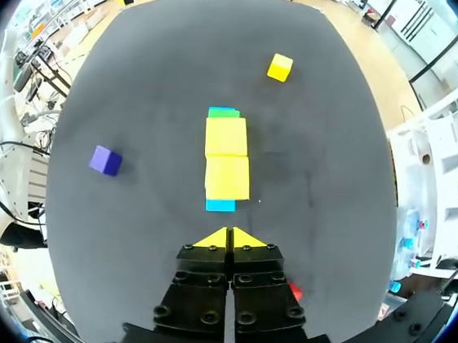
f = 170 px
the top yellow cube at (226, 134) vs the purple cube at (106, 160), which is further away
The purple cube.
Does a 10 mm opening suffice to grasp the top yellow cube at (226, 134) across its width? True or false?
False.
Give me the direct distance from the purple cube at (106, 160) to the top yellow cube at (226, 134). (Unit: mm)
159 mm.
